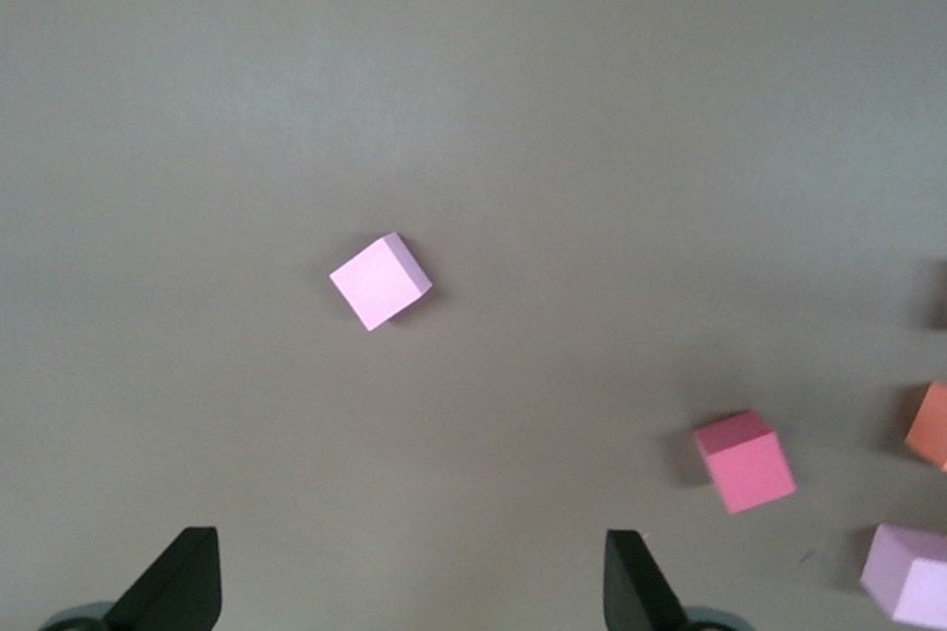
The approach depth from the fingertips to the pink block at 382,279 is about 42 centimetres.
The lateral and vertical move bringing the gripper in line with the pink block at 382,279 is 5 centimetres to the left and 6 centimetres up.
